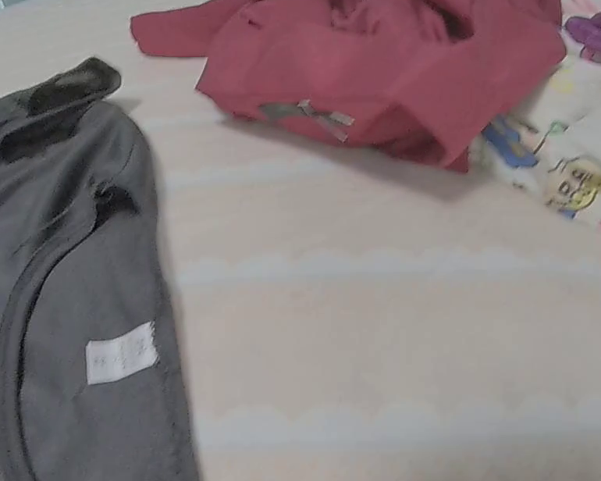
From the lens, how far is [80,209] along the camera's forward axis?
208 millimetres

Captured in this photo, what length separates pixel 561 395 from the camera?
141 millimetres

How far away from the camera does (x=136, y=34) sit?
378 mm

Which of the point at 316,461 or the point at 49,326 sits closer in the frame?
the point at 316,461

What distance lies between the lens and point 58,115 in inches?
10.55

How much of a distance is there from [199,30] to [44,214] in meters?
0.243

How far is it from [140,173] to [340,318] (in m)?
0.135

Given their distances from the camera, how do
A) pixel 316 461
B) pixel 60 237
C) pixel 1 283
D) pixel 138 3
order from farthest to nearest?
1. pixel 138 3
2. pixel 60 237
3. pixel 1 283
4. pixel 316 461

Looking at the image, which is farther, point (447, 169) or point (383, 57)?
point (447, 169)

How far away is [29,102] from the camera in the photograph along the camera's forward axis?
26.1 cm

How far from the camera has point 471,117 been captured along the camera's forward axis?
185 mm

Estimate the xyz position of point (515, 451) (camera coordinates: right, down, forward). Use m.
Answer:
(0.079, 0.068, 0.124)

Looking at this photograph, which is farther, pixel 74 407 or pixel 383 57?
pixel 383 57

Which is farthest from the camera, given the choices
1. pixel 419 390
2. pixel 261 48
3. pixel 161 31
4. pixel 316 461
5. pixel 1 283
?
pixel 161 31

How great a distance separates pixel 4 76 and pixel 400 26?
0.474 metres

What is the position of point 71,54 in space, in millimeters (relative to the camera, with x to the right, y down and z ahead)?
(-267, -248, 451)

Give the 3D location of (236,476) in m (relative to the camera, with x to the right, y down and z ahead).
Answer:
(-0.019, 0.075, 0.115)

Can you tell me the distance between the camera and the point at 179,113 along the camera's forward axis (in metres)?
0.298

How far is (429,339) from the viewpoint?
6.17 inches

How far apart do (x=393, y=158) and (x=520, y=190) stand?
0.244ft

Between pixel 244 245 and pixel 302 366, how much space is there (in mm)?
70

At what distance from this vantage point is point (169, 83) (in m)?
0.343

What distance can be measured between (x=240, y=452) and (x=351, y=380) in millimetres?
48
